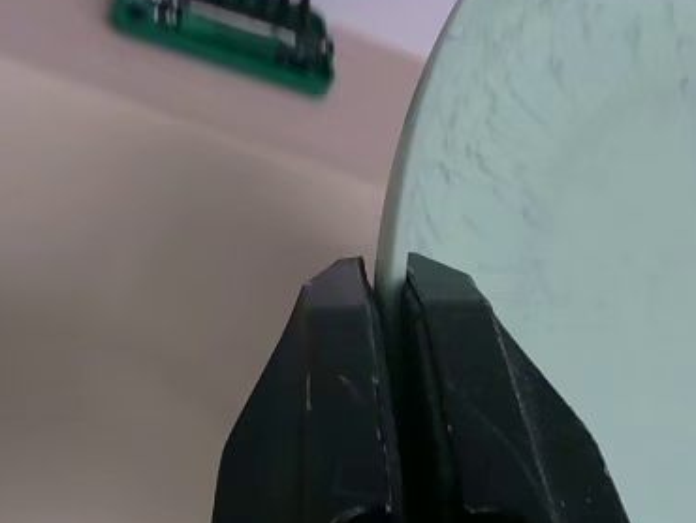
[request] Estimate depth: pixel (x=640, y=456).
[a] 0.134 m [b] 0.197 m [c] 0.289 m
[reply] a
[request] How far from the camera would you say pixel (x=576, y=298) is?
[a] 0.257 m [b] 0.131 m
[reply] b
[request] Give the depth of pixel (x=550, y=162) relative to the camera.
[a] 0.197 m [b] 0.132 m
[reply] b
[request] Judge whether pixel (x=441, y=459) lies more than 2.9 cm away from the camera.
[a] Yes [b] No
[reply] a
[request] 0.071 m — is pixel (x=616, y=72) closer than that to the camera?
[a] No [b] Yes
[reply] a
